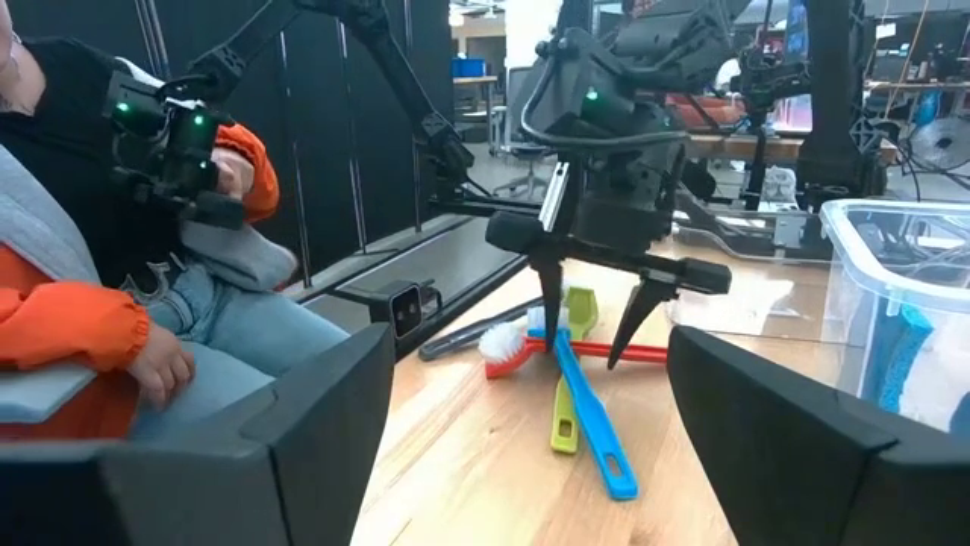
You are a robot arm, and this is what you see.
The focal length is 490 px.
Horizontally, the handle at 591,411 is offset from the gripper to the right.
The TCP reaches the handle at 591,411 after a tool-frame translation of 2.6 inches to the right, 6.4 inches down and 7.9 inches forward.
